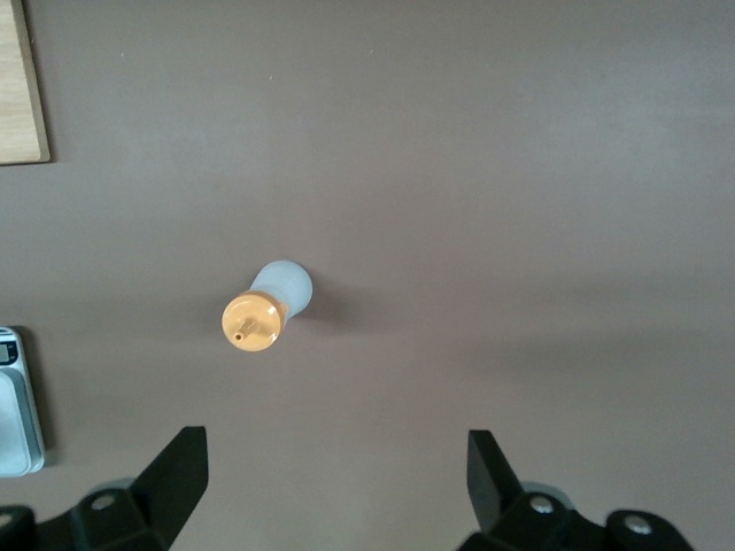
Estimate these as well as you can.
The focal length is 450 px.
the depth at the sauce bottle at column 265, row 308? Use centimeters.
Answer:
39.3
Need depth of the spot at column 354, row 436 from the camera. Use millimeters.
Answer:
588
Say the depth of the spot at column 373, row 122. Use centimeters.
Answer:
51.2
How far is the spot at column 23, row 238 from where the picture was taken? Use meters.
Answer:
0.556
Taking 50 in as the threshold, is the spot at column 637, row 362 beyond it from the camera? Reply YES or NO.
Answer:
NO
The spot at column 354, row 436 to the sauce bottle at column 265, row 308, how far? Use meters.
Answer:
0.278
